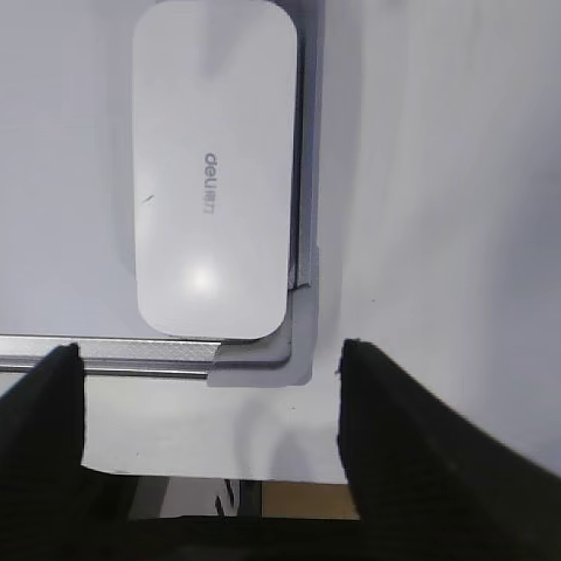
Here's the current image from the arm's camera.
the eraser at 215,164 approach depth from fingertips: 4 inches
